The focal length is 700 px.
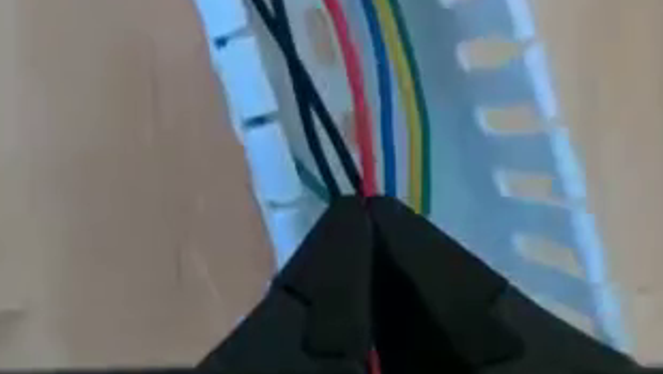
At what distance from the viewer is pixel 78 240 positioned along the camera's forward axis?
14.4cm

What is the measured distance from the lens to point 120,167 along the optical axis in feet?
0.471

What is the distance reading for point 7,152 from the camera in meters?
0.139

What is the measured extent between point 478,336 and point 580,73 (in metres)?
0.111

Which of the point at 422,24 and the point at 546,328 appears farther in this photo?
the point at 422,24

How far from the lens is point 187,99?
0.144 meters

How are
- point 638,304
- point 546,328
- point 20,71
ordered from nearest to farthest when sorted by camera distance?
point 546,328 < point 20,71 < point 638,304

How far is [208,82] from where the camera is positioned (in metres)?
0.145

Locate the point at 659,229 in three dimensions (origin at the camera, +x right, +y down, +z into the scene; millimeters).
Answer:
(78, 10, 169)

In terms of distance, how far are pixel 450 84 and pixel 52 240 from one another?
0.091m

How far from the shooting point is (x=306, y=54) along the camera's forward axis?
146 millimetres

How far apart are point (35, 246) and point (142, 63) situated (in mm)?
44

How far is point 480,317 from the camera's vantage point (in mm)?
70

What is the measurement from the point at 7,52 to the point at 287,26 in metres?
0.057

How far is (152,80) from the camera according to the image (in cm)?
14.3

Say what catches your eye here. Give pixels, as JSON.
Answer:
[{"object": "cables", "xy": [349, 56]}, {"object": "slotted white duct", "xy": [486, 13]}]

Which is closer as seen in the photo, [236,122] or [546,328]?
[546,328]

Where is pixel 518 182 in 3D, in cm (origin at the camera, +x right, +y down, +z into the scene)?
(4.2, -0.1, 15.7)
